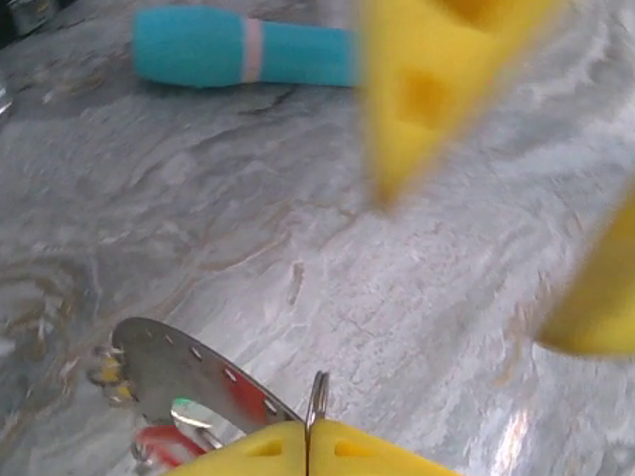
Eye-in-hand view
1. What depth would a depth sensor at the camera report for the spot at (x=167, y=186), in metres?
It's 0.301 metres away.
2. How far back from the lens is the teal pen-like cylinder at pixel (x=240, y=48), in metres?
0.310 metres from the camera.
3. What depth would a depth sensor at the camera report for the spot at (x=192, y=31), in metres?
The depth is 0.301 metres.
